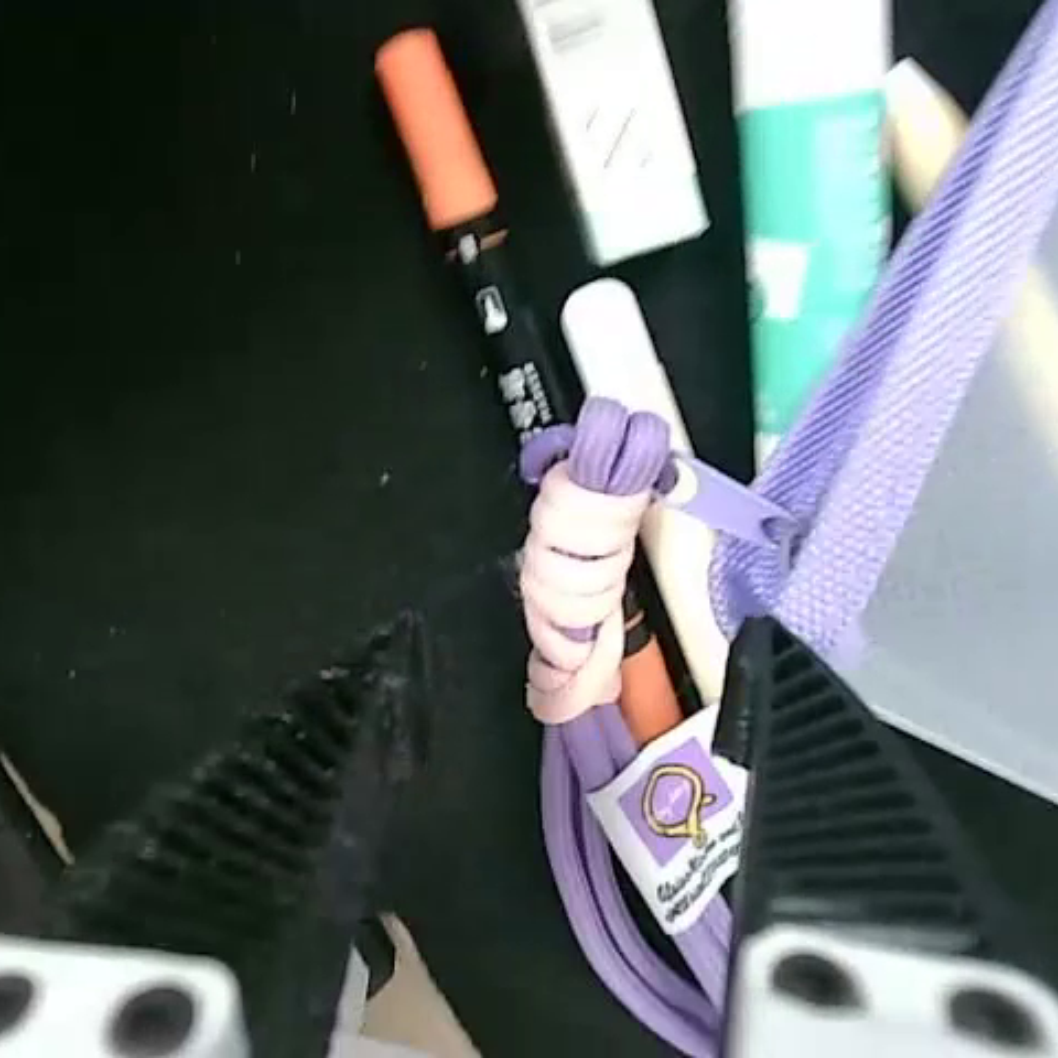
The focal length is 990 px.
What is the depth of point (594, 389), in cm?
15.2
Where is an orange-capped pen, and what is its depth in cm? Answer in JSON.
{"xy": [457, 186], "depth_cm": 14.0}
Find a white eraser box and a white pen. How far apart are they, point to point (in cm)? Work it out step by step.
White eraser box: pixel (613, 113), depth: about 13.5 cm
White pen: pixel (620, 355), depth: about 15.0 cm
Difference across the image: about 3.0 cm
Depth difference = 15.0 - 13.5 = 1.5 cm
Distance = sqrt(difference across the image^2 + depth difference^2) = sqrt(3.0^2 + 1.5^2) = 3.4 cm
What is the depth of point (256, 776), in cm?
10.3
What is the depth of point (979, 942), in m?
0.080
